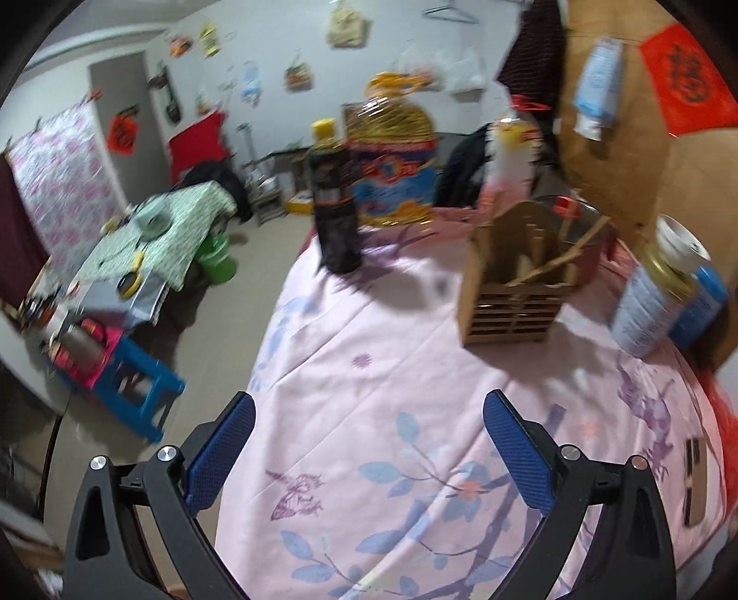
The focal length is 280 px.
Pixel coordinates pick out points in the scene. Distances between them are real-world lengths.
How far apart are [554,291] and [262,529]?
0.455 meters

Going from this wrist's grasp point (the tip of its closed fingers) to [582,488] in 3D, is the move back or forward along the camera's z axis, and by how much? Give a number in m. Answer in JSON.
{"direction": "back", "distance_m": 0.080}

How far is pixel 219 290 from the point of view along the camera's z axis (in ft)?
5.366

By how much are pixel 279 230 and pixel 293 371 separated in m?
1.920

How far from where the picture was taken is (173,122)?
177.0 cm

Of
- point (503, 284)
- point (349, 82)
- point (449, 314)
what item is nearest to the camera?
point (503, 284)

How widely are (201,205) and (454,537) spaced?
6.025ft

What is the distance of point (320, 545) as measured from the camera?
22.7cm

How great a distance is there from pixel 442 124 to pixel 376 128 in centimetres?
214.4

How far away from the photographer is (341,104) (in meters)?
1.895

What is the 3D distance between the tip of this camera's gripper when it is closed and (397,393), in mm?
236

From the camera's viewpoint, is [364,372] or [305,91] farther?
[305,91]

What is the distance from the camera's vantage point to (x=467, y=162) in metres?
0.971

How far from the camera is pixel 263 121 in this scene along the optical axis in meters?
1.978

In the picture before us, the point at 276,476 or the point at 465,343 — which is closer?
the point at 276,476

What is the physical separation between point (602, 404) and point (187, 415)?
4.891 feet

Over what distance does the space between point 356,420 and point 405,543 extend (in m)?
0.163

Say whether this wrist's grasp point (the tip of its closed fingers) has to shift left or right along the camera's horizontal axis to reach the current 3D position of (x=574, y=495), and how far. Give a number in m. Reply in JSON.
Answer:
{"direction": "right", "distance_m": 0.055}

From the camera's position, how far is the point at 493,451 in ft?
0.954

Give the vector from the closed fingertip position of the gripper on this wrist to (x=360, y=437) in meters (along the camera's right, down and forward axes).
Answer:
(-0.012, 0.112, 0.185)

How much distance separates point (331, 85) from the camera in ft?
5.761

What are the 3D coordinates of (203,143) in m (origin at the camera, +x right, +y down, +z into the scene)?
(-1.480, -1.509, 1.849)

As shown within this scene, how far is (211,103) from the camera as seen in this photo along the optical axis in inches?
69.04

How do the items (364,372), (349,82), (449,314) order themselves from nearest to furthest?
1. (364,372)
2. (449,314)
3. (349,82)

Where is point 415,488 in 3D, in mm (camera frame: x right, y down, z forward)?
(50, 193, 271)

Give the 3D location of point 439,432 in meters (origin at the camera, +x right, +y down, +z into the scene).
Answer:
(0.083, 0.143, 0.315)
